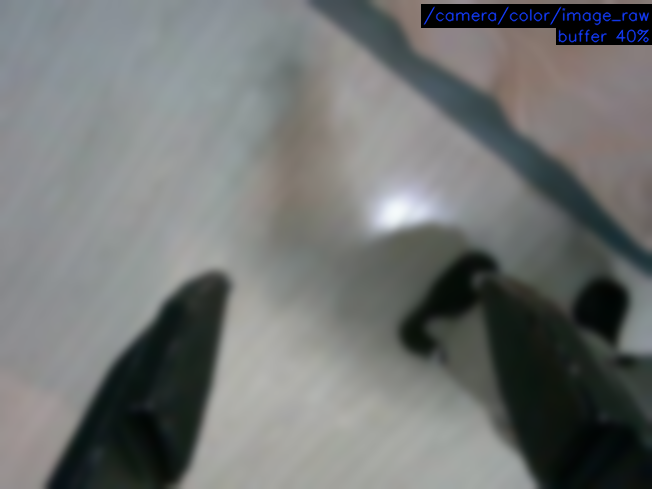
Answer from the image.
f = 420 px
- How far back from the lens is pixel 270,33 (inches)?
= 25
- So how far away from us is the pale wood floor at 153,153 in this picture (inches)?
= 26
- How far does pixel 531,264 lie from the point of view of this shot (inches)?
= 24
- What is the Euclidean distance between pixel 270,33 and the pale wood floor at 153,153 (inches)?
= 10
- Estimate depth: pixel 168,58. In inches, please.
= 25
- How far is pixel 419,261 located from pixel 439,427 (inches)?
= 11
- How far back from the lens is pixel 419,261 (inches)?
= 25
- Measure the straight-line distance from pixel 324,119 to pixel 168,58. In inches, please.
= 10
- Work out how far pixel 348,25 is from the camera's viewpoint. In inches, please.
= 24
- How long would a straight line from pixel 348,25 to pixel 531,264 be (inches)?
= 18
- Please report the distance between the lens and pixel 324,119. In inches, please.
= 25
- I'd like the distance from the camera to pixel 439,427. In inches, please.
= 27
